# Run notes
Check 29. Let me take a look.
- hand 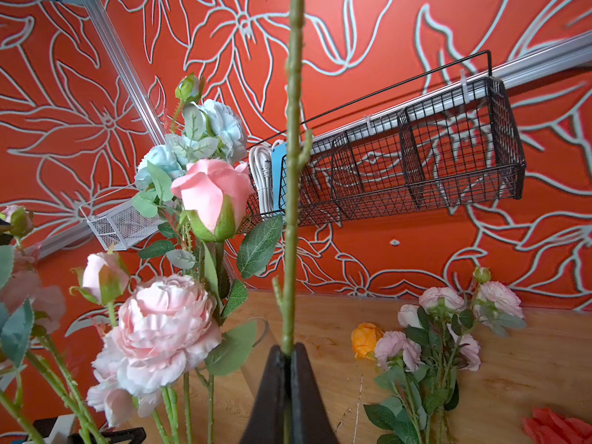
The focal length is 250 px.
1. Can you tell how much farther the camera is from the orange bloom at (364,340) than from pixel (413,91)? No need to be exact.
3 inches, approximately.
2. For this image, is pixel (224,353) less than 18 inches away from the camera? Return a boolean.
True
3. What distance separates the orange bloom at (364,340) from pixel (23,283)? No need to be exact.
Close to 19 inches.
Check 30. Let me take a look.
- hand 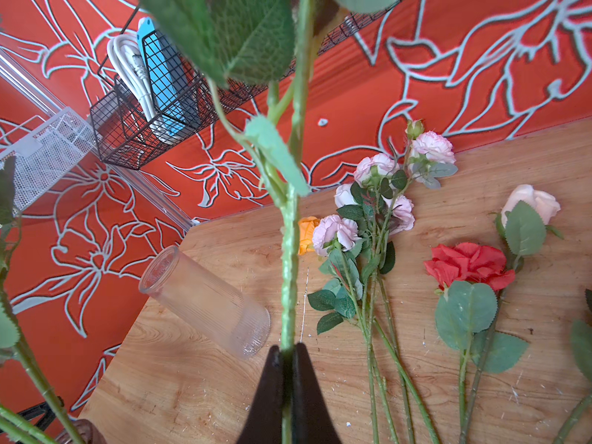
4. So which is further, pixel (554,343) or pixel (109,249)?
pixel (109,249)
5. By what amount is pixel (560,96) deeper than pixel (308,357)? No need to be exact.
Roughly 11 inches farther from the camera.
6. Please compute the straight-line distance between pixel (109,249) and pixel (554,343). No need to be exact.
Somewhere around 36 inches.
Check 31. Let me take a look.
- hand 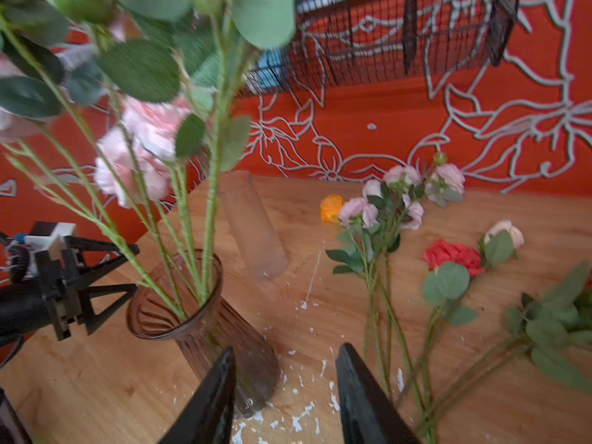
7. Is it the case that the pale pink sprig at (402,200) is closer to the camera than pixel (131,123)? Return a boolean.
False
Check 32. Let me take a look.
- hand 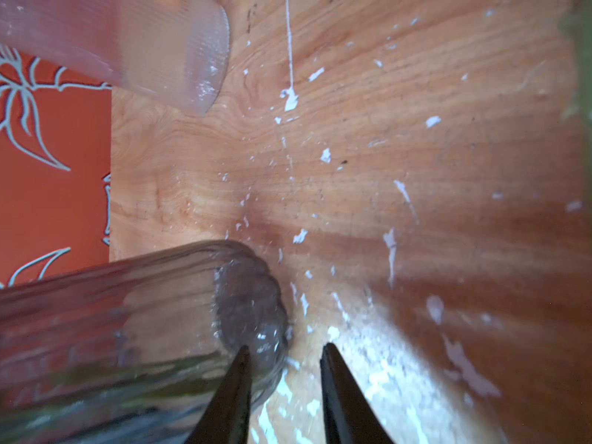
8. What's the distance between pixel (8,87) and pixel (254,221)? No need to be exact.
The distance is about 25 inches.
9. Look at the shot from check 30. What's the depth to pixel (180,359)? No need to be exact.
The depth is 20 inches.
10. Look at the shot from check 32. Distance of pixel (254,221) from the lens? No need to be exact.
7 inches, roughly.
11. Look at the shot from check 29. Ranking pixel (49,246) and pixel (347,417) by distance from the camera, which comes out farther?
Pixel (49,246), it's more distant.
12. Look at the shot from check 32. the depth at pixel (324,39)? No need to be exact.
I'd say 5 inches.
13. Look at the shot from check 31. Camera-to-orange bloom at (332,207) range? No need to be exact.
It's about 22 inches away.
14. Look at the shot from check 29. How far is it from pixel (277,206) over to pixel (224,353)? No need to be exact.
They're about 13 inches apart.
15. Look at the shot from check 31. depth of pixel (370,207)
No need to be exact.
Roughly 20 inches from the viewpoint.
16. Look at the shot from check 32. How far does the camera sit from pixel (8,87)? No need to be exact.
It's about 18 inches away.
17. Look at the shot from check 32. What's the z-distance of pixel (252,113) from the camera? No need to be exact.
Estimated at 7 inches.
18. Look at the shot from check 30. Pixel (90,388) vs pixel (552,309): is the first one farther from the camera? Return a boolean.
True
